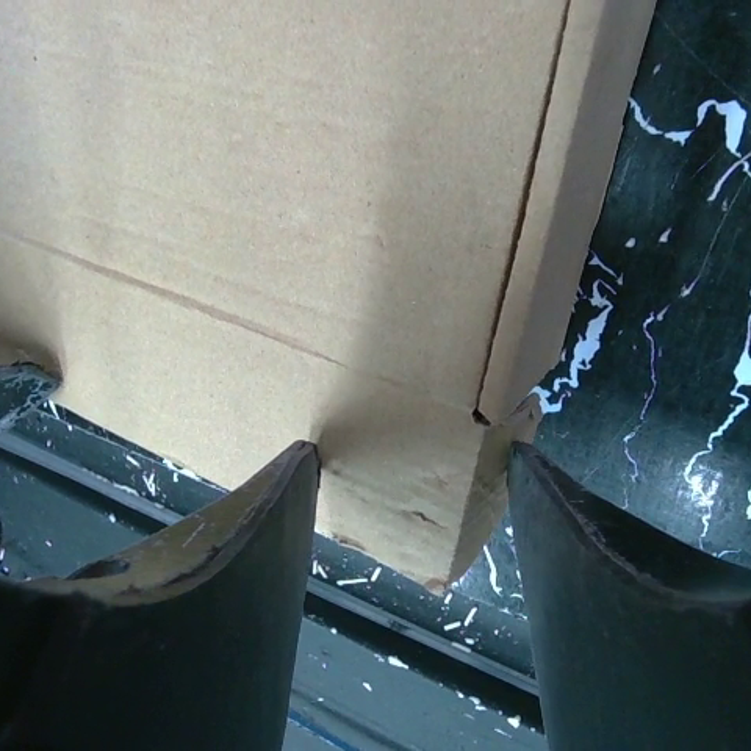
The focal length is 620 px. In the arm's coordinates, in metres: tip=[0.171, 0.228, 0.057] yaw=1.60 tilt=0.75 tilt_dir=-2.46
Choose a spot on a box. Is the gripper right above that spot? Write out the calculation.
Box: at (276, 222)
Spot straight below the gripper: (415, 462)
Gap right in the image ≈ -0.029 m
Gap up in the image ≈ 0.057 m
Image right, in the arm's axes = (cos(yaw), sin(yaw)) = (cos(1.60), sin(1.60)) = (-0.029, 1.000)
Image up, in the arm's axes = (-sin(yaw), cos(yaw)) = (-1.000, -0.029)
Move = gap right · image right + gap up · image up = -0.029 · (-0.029, 1.000) + 0.057 · (-1.000, -0.029) = (-0.056, -0.031) m
New position = tip + move = (0.171, 0.228) + (-0.056, -0.031) = (0.115, 0.197) m
Length of the move = √((-0.056)² + (-0.031)²) = 0.064 m
Lined up (within 0.02 m)? 0.064 ≥ 0.02, so no
